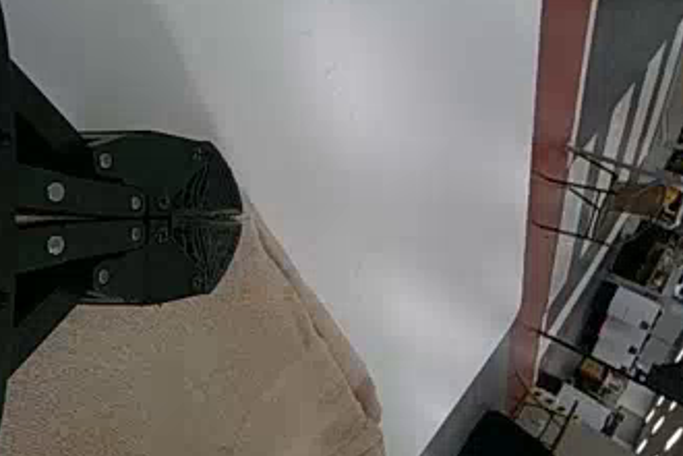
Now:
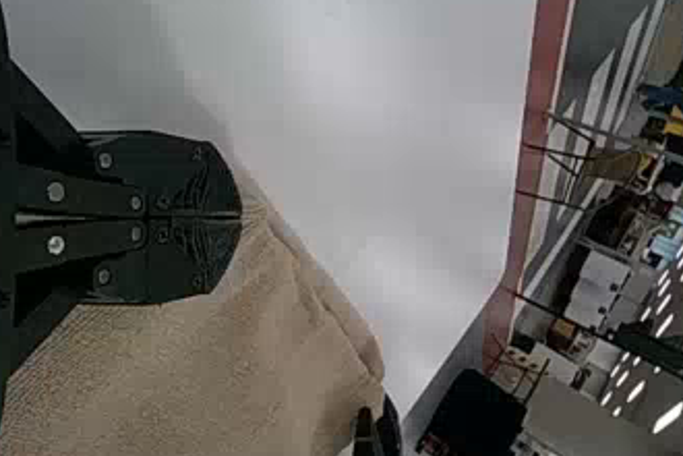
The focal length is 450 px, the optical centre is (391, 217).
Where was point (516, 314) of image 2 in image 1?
[541, 353]
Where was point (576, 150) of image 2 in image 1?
[598, 183]
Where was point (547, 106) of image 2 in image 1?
[567, 140]
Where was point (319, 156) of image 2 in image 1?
[305, 180]
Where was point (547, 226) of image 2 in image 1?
[571, 262]
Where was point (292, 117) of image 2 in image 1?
[273, 138]
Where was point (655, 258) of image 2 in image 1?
out of view
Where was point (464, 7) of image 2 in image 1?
[460, 30]
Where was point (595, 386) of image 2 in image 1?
[628, 432]
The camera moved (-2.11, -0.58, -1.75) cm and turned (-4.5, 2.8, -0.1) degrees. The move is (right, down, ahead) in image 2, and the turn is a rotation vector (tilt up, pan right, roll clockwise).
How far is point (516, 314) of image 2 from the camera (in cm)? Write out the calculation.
Same point in image 1: (541, 353)
Lens distortion: small
Corrected for the turn = (541, 353) rotated by (4.5, -2.8, 0.1) degrees = (514, 314)
Parallax in x = 514 − 516 = -2 px, too small to triangulate
Depth by eye ≈ 614.6 cm
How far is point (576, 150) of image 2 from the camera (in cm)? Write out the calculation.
Same point in image 1: (598, 183)
Lens distortion: small
Corrected for the turn = (598, 183) rotated by (4.5, -2.8, 0.1) degrees = (574, 149)
Parallax in x = 574 − 576 = -2 px, too small to triangulate
Depth by eye ≈ 454.2 cm
